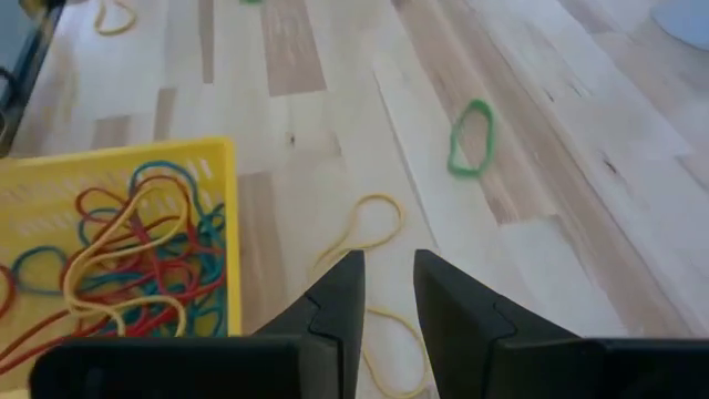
Horizontal and vertical move so the jaws point at the shallow yellow plastic bin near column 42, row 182 in meters? Roughly is fine. Just the number. Use signs: + is left and down. [0.17, 0.00]
